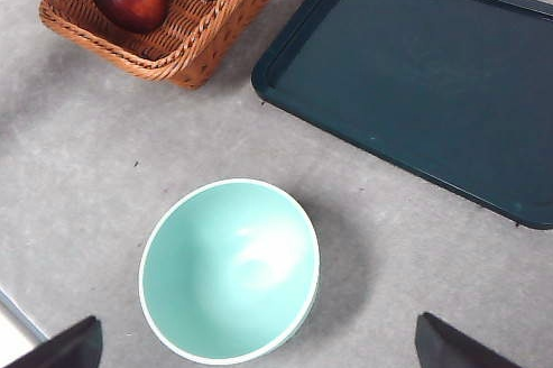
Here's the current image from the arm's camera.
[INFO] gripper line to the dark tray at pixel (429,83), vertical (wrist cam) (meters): 0.022 up
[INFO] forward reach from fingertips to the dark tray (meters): 0.287
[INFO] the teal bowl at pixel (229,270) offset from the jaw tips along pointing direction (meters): 0.228
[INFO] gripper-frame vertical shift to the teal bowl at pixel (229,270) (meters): 0.106 down
